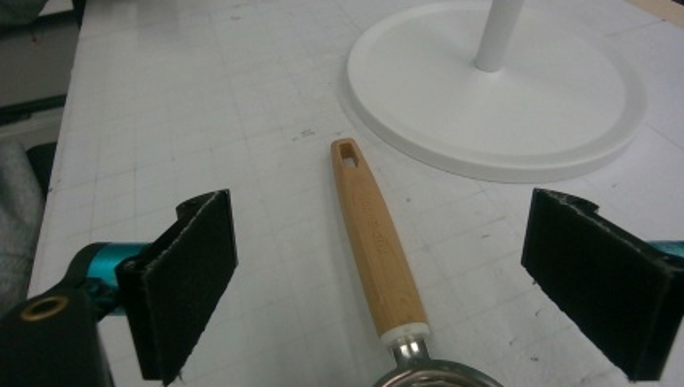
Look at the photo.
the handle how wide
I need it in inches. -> 0.8 inches or so.
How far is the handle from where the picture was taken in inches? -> About 5.7 inches from the camera.
